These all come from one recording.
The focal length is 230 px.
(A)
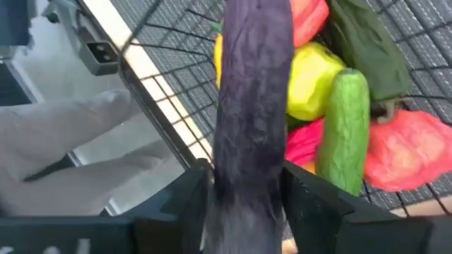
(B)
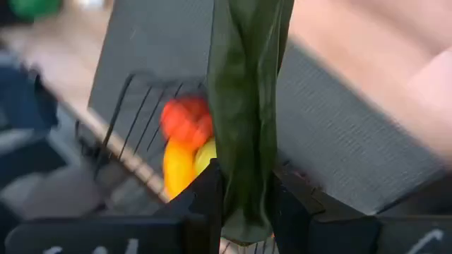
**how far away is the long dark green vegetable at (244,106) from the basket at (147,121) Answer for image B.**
About 37.0 cm.

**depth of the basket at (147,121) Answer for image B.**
About 42.5 cm.

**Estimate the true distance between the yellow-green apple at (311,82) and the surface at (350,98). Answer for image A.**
About 4.3 cm.

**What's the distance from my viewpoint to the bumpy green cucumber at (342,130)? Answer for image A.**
About 17.7 cm.

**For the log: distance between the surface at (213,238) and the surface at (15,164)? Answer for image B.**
About 268.1 cm.

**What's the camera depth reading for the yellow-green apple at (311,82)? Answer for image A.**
About 20.2 cm.

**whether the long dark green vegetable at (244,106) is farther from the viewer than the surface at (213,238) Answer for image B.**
Yes.

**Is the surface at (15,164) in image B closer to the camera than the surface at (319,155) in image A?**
No.

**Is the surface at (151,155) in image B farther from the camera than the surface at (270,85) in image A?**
Yes.

